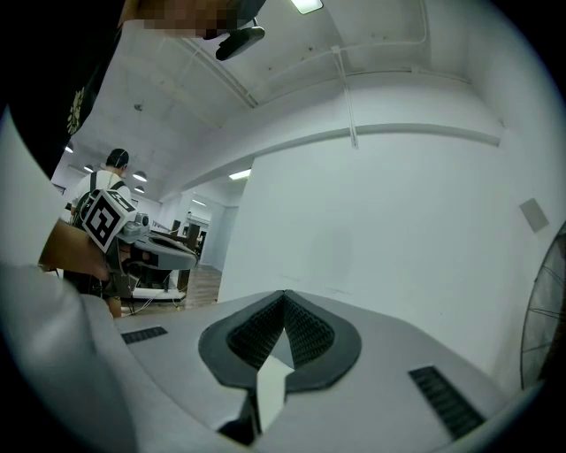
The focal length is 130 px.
nearer to lens (the surface at (182, 304) / the surface at (338, 273)) - The surface at (338, 273)
depth order the surface at (243, 287) vs the surface at (197, 218) - farther - The surface at (197, 218)
camera proximity the surface at (225, 174) vs the surface at (352, 112) - The surface at (352, 112)
the surface at (403, 199) depth (from camera) - 57.4 cm
